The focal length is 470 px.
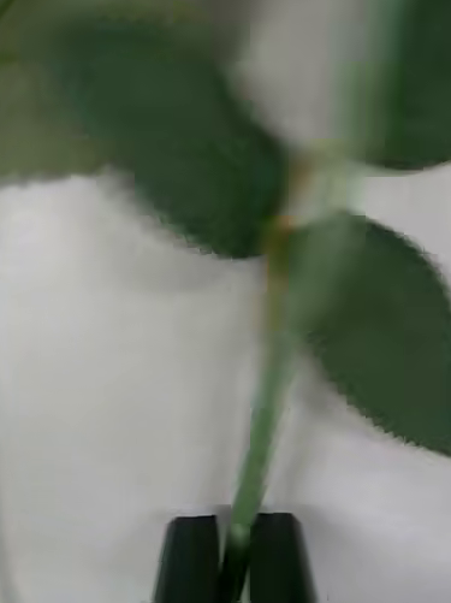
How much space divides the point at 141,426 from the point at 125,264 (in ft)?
0.12

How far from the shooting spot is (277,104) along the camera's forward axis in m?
0.09

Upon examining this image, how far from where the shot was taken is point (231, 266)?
9.7cm

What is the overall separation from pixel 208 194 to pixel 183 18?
35 millimetres

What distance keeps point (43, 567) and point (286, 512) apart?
2.41 inches

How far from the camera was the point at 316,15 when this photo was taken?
8.8cm

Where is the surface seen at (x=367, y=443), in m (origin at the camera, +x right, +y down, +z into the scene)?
(0.029, 0.029, 0.097)

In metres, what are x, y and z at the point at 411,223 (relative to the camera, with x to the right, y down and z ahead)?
(0.036, -0.015, 0.090)

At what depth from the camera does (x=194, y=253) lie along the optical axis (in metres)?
0.10

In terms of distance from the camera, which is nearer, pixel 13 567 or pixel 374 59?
pixel 374 59

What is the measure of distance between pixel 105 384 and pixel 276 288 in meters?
0.04

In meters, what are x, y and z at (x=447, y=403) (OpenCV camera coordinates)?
(0.043, 0.020, 0.092)

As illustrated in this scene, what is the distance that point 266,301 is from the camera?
0.316 feet

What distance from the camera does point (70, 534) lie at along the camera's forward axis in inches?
4.39

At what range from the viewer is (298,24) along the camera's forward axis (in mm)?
88

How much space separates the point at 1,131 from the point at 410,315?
92 mm

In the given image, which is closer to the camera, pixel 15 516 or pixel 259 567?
pixel 259 567

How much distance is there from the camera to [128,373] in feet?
0.34

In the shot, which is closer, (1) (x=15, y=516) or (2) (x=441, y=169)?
(2) (x=441, y=169)

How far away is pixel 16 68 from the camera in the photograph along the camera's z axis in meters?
0.10

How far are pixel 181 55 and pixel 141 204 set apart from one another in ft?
0.09
